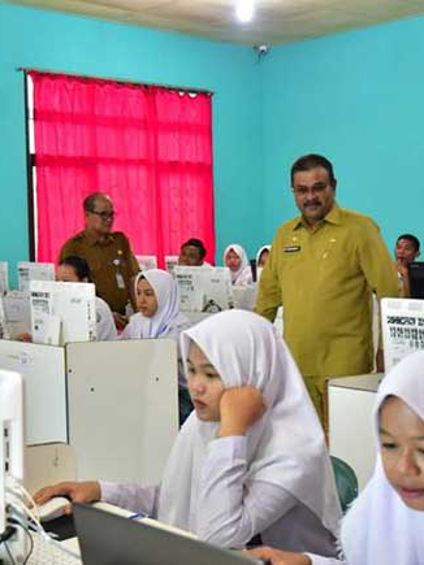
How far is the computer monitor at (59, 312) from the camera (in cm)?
412.1
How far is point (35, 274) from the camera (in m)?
6.87
